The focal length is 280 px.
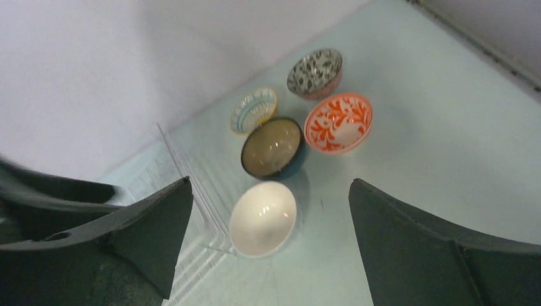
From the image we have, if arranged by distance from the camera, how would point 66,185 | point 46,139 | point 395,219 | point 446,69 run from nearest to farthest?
1. point 395,219
2. point 66,185
3. point 446,69
4. point 46,139

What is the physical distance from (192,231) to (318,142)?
31.6 cm

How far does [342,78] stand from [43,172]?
3.152 feet

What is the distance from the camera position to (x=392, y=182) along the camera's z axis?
40.0 cm

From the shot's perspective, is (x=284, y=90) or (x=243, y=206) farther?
(x=284, y=90)

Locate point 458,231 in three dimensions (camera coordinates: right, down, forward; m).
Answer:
(0.055, 0.023, 0.080)

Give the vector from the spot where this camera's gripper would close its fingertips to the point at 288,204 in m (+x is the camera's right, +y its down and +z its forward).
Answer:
(0.026, 0.067, 0.297)

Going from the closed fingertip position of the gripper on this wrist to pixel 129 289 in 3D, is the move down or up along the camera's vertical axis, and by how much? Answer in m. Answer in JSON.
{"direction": "down", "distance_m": 0.025}

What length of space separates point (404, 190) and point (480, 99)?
17.4 cm

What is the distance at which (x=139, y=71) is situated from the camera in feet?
2.238

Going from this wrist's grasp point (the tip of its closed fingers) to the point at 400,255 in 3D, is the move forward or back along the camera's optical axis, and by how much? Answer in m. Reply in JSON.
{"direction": "back", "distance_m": 0.059}

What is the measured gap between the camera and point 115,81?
0.692 m

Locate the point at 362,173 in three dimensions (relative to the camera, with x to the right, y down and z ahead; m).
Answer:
(0.141, 0.032, 0.433)

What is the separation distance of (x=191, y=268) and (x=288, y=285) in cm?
21.2

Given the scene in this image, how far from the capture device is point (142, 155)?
856 millimetres

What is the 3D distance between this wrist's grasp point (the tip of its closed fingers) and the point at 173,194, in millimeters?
51

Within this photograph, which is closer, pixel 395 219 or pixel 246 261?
pixel 395 219

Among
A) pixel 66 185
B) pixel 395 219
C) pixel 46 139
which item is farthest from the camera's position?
pixel 46 139

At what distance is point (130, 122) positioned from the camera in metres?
0.791

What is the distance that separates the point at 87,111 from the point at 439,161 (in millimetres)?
829

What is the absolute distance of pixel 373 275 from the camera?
0.374ft

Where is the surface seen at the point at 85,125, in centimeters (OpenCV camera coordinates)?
(-53.1, -7.9, 77.3)

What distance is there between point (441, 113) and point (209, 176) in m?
0.468

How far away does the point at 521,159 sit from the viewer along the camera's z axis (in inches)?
13.04

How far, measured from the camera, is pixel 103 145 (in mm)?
837

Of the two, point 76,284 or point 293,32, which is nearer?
point 76,284

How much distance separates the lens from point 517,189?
0.318 m
